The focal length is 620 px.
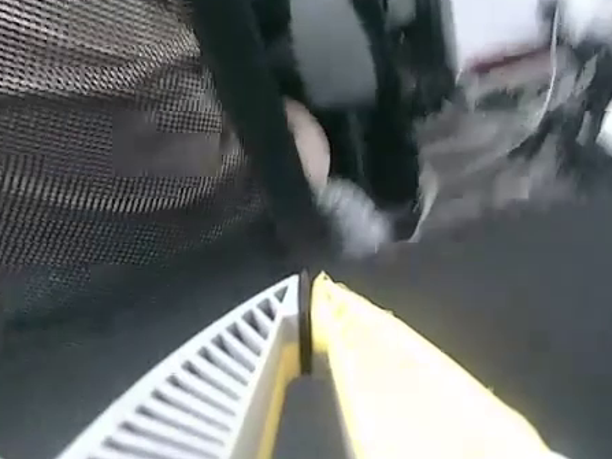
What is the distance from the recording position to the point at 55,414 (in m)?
0.230

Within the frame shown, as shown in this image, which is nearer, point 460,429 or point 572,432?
point 460,429

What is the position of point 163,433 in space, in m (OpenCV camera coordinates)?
(-0.019, 0.028, 0.089)

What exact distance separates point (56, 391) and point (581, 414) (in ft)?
0.588

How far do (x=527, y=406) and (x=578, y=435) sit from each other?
15 millimetres

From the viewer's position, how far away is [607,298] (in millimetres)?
189

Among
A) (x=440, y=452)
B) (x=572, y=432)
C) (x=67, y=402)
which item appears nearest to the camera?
(x=440, y=452)

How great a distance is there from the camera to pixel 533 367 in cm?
17.9

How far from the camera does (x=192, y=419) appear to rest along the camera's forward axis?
0.298ft

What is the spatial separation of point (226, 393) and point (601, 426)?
4.47 inches

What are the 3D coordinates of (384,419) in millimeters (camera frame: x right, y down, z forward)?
(11, 27, 90)

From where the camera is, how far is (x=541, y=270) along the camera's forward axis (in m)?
0.202

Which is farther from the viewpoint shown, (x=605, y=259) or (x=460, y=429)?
(x=605, y=259)

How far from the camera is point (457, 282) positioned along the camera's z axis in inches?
8.21

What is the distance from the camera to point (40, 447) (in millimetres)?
222

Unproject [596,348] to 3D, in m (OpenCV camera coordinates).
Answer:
(0.083, 0.034, 0.177)

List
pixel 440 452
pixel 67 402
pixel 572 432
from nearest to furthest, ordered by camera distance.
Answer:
pixel 440 452 → pixel 572 432 → pixel 67 402

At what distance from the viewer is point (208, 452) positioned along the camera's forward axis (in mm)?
85

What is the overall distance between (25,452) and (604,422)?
0.184 meters

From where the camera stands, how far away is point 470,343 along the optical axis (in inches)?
7.55

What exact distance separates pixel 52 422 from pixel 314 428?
10.0 centimetres

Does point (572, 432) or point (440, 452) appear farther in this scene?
point (572, 432)

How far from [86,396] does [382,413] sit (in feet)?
0.560
